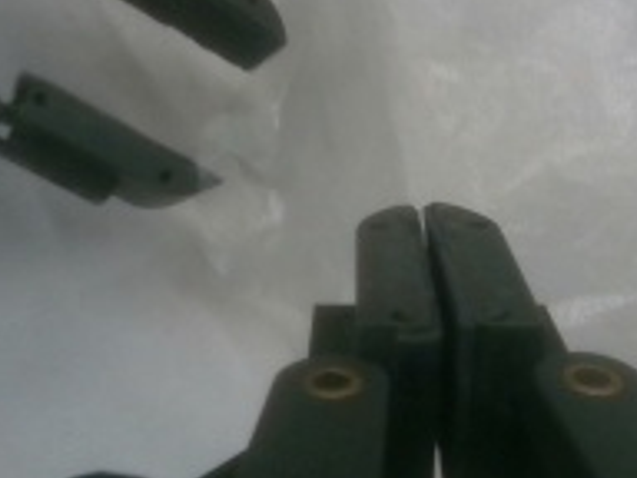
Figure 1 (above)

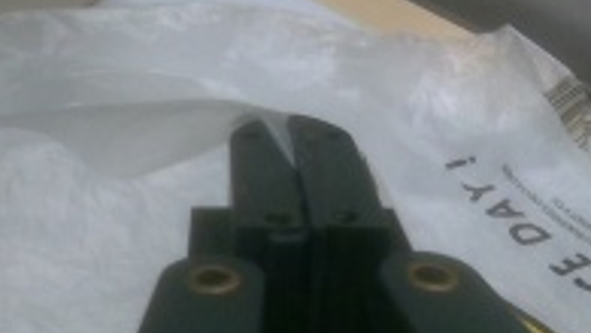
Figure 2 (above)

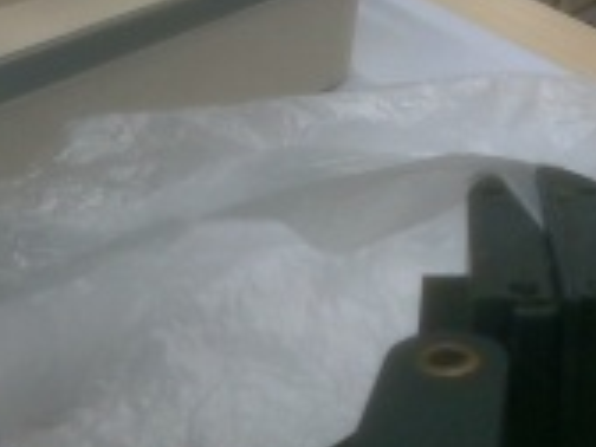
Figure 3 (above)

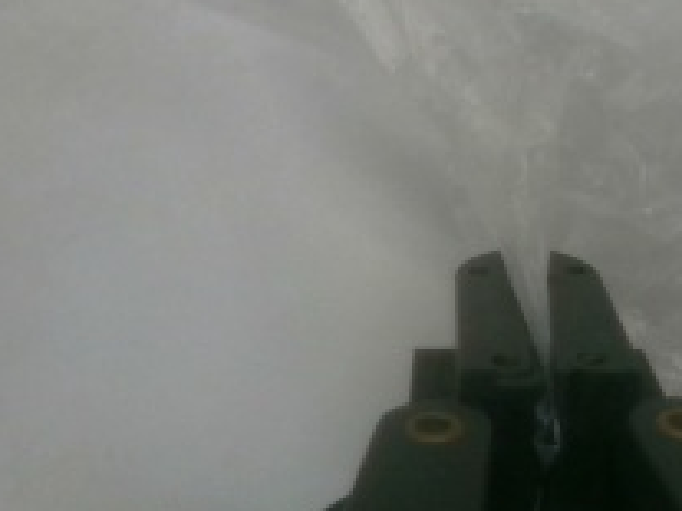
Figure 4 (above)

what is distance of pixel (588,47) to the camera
13.0 centimeters
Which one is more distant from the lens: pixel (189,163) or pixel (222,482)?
pixel (189,163)
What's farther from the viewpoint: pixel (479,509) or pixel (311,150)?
pixel (311,150)
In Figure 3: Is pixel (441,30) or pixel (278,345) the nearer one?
pixel (278,345)
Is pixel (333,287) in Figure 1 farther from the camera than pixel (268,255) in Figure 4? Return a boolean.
true
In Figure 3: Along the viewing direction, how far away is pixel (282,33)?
37.1 centimeters
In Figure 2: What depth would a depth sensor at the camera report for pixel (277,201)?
8.7 centimeters
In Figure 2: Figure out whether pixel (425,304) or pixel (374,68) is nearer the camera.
pixel (425,304)
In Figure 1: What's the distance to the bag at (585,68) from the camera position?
17.6 centimeters
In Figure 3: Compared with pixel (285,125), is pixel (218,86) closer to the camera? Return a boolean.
false
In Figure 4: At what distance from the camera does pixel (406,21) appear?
14.7 centimeters
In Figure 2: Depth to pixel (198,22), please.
28.6 centimeters
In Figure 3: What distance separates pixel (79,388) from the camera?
29.0 centimeters
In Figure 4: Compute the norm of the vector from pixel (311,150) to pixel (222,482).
6.6 centimeters
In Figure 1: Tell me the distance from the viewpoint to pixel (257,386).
16.3 centimeters
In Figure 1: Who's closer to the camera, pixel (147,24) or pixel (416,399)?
pixel (416,399)
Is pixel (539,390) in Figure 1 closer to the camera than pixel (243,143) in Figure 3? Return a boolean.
true
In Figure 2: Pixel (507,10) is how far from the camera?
197.3 centimeters
